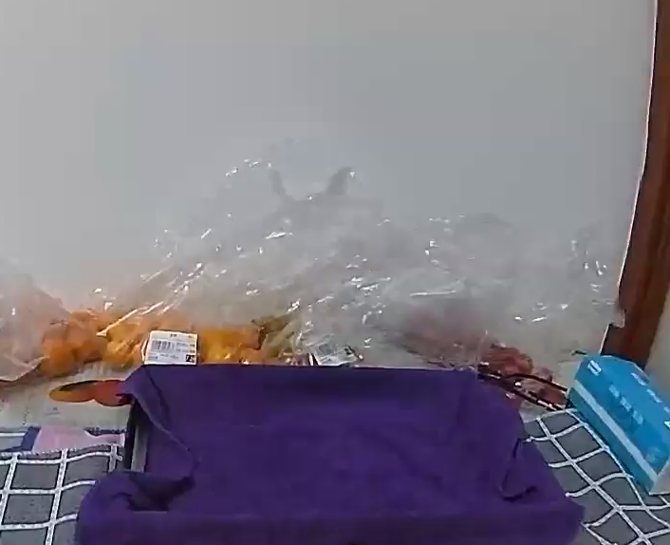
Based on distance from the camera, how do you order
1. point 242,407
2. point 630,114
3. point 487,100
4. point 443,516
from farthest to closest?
1. point 630,114
2. point 487,100
3. point 242,407
4. point 443,516

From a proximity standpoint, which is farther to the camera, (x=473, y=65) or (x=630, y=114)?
(x=630, y=114)

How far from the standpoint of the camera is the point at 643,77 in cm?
72.2

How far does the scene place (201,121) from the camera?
606 millimetres

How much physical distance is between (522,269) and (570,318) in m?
0.084

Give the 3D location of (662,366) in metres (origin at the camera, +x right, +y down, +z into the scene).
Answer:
(0.488, 0.101, 0.765)

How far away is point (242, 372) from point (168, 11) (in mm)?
383

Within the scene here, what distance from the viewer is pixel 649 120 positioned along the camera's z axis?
2.433 ft

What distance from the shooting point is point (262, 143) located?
0.632m

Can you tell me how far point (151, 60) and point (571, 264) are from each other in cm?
51.9

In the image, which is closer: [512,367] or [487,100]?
[512,367]

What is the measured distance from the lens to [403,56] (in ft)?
2.100

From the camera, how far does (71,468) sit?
40.1cm

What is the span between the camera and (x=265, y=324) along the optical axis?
2.033 feet

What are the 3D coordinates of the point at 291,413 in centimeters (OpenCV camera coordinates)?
(-3.8, 12.6, 51.3)

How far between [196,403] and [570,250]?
0.472 metres

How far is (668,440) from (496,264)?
0.228 m

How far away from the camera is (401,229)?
1.816ft

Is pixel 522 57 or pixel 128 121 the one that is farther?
pixel 522 57

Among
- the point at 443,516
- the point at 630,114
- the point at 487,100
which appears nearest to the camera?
the point at 443,516

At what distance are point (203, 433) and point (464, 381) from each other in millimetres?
258

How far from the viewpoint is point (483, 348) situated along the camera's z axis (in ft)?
1.951

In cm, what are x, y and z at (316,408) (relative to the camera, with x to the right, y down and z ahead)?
(-1.6, 12.3, 52.4)
